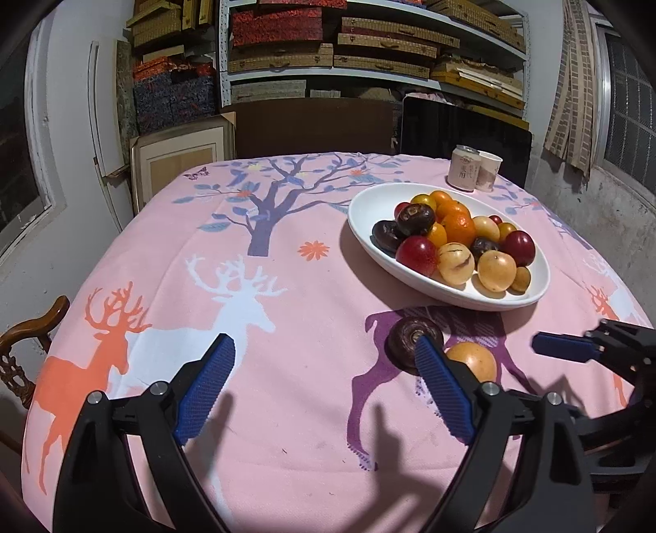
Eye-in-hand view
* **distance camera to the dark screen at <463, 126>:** 108.2 cm.
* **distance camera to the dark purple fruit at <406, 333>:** 16.7 cm.
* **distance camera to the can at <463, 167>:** 42.6 cm.
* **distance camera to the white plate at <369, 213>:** 29.8 cm.
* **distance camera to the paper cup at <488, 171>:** 43.7 cm.
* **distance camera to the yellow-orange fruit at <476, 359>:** 13.5 cm.
